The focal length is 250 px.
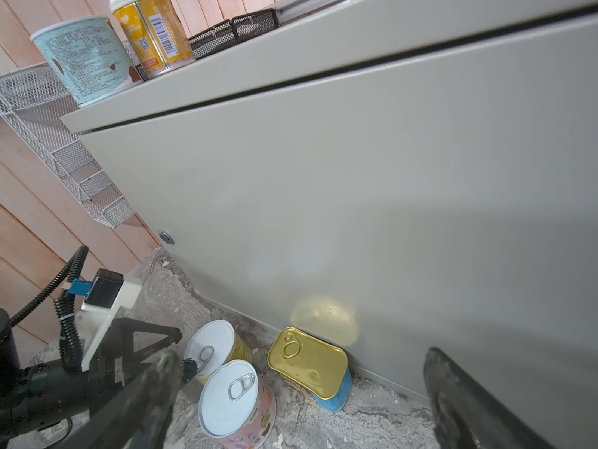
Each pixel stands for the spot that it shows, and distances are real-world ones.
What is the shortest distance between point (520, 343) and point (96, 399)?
368 millimetres

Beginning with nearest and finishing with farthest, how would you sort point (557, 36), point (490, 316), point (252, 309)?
point (557, 36) < point (490, 316) < point (252, 309)

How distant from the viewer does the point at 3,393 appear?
23.0 cm

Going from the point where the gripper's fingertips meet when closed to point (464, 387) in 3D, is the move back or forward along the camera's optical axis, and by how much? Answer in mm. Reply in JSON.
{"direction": "back", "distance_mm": 21}

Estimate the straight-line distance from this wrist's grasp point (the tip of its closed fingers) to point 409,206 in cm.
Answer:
9.3

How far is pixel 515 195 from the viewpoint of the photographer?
4.18 inches

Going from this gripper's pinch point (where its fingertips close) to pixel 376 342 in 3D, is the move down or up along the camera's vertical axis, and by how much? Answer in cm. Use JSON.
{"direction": "down", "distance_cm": 6.2}

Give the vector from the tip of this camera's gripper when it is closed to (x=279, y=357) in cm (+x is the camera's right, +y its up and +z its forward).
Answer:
(-2.5, -11.0, 22.8)

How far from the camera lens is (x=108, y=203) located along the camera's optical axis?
1.931ft

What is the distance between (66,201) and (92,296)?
49.9 cm

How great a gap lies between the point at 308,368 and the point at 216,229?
7.40 inches

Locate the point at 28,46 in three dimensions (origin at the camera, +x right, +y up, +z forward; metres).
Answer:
(-0.574, 0.356, 0.526)

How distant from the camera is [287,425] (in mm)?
309

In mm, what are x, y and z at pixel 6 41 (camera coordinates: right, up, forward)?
(-594, 349, 501)

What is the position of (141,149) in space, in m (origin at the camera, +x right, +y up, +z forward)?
(-0.158, 0.070, 0.250)

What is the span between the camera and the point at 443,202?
125 millimetres

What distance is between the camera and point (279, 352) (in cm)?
32.7

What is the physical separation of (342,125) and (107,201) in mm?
667

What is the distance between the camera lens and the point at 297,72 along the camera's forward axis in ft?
0.39

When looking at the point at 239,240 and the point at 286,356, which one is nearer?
the point at 239,240

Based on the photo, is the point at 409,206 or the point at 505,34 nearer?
the point at 505,34

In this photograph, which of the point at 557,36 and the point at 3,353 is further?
the point at 3,353

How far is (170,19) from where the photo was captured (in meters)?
0.29

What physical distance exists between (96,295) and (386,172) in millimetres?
311

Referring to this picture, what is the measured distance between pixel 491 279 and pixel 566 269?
30 millimetres

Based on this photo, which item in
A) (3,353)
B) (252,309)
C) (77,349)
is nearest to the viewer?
(3,353)

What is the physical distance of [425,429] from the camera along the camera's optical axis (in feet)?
0.88
